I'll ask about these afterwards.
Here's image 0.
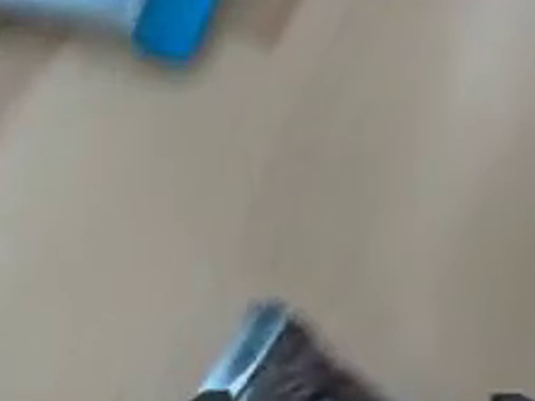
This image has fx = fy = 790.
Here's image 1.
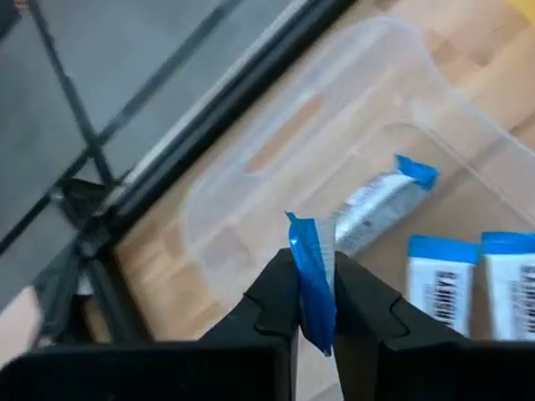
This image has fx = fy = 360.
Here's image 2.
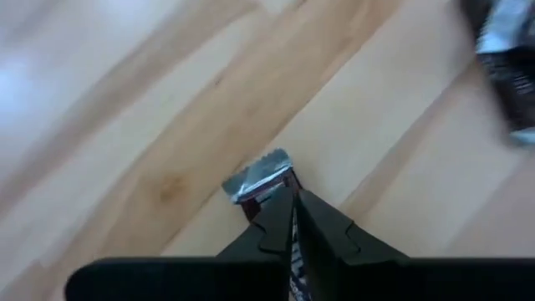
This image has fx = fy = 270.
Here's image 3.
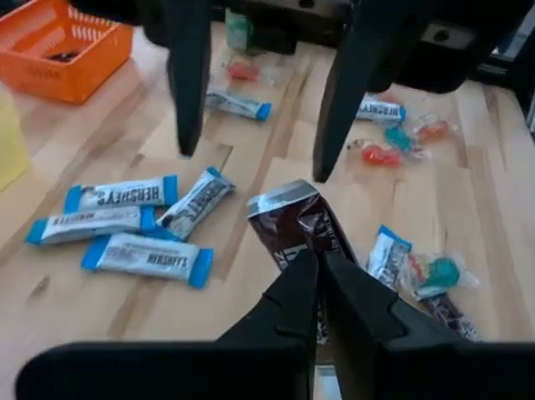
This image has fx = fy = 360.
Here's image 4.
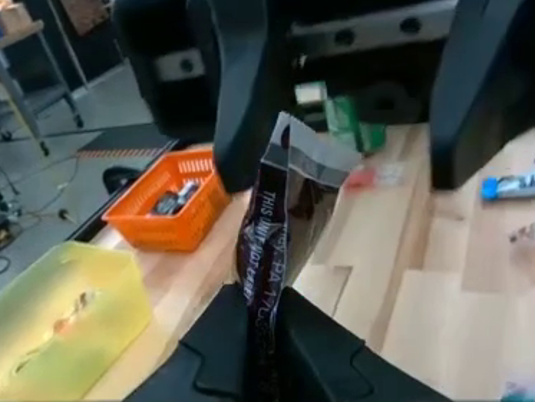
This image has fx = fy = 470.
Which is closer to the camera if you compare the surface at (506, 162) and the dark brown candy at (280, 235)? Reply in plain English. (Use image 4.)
Comparing the surface at (506, 162) with the dark brown candy at (280, 235), the nearer to the camera is the dark brown candy at (280, 235).
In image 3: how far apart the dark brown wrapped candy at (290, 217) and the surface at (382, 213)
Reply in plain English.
The distance from the dark brown wrapped candy at (290, 217) to the surface at (382, 213) is 0.256 m.
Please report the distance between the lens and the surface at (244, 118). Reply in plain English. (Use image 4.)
The photo places the surface at (244, 118) at a depth of 0.110 m.
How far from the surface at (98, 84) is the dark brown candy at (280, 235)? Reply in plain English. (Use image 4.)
The segment joining the dark brown candy at (280, 235) and the surface at (98, 84) has a length of 5.966 m.
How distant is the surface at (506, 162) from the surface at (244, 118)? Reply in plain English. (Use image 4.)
Between the surface at (244, 118) and the surface at (506, 162), the distance is 0.446 m.
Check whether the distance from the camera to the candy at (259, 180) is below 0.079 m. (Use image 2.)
No.
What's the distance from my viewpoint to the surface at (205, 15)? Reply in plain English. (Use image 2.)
Along the camera's viewing axis, the surface at (205, 15) is 0.140 m out.
